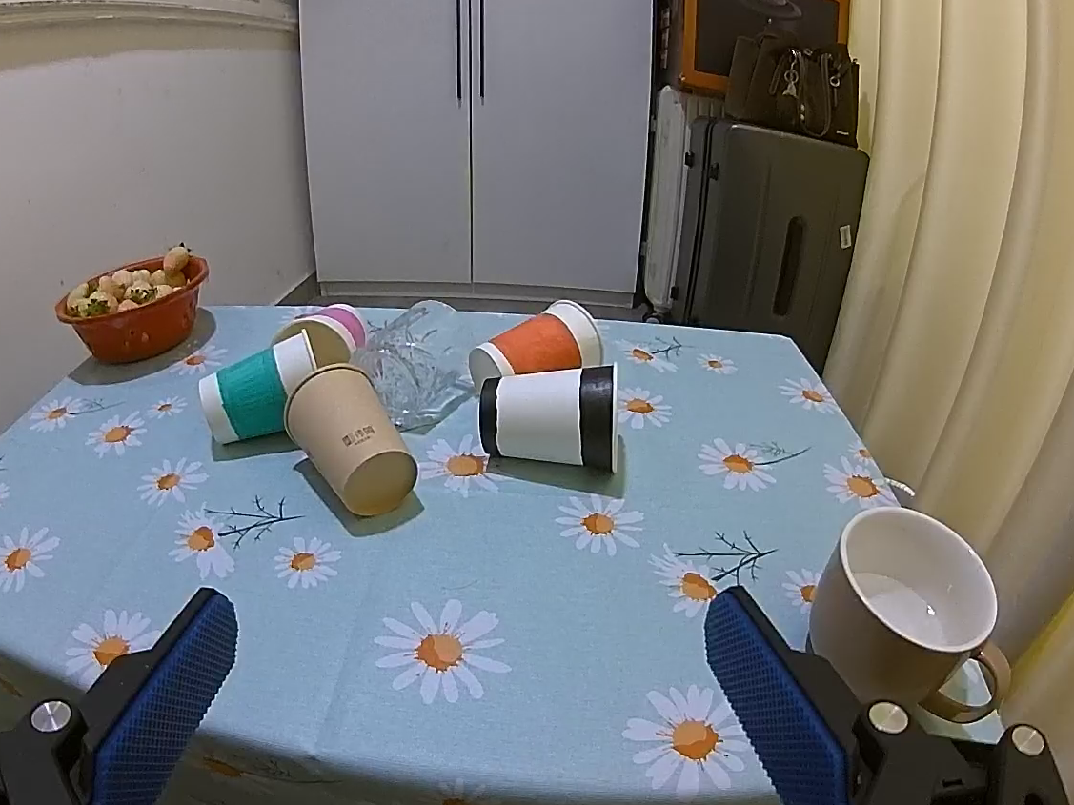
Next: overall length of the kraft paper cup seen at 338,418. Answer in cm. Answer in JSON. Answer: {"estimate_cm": 10.4}
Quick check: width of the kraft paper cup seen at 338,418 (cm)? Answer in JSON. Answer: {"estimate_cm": 5.4}
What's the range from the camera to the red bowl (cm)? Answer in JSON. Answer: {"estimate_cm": 52.7}
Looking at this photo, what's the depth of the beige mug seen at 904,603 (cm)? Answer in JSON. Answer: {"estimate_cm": 25.2}
